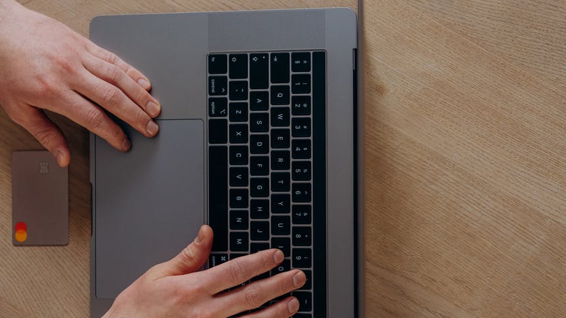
The vector from the gray credit card at 38,199 to the laptop at 243,185 has a length of twenty centimetres.
From where the picture was taken, the laptop at 243,185 is about forty-eight centimetres away.
From where the picture was taken, the gray credit card at 38,199 is about fifty-two centimetres away.
Along the camera's viewing axis, the spot at 417,238 is forty-nine centimetres out.
Measured from the camera, the laptop keyboard is forty-eight centimetres away.
